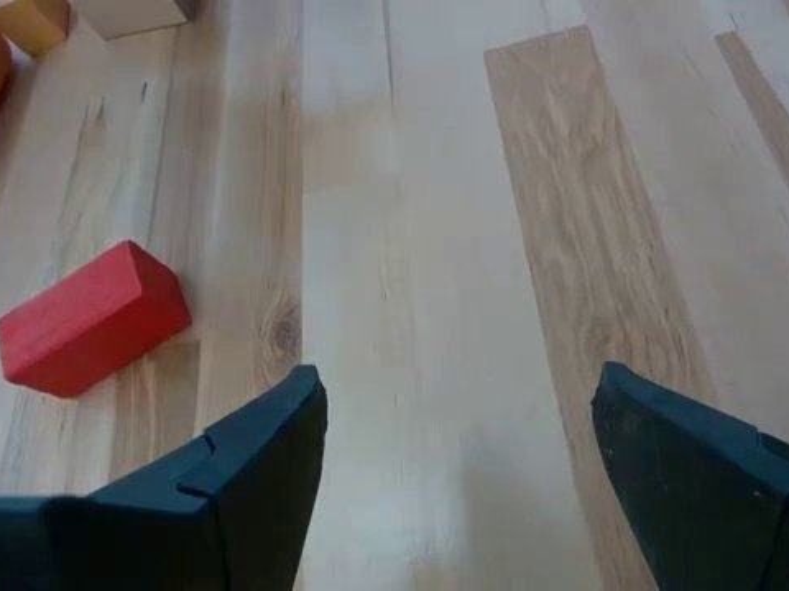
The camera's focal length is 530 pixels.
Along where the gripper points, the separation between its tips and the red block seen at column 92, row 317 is 8.5 centimetres.
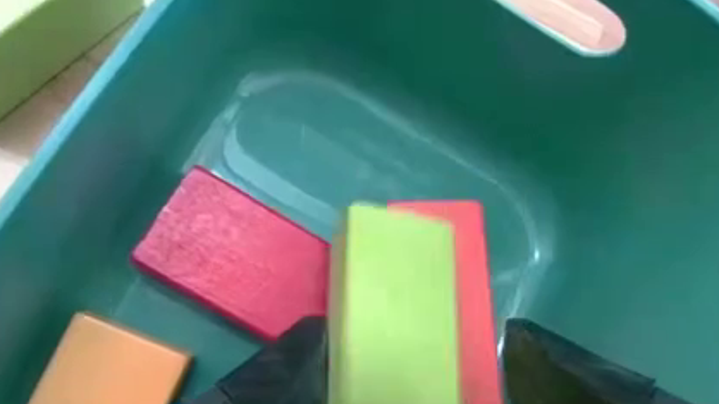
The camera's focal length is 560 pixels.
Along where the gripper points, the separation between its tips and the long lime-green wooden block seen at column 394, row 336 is 0.8 centimetres.
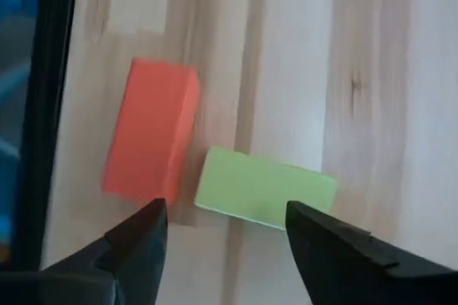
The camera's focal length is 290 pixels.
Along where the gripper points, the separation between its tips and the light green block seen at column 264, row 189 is 2.1 centimetres.
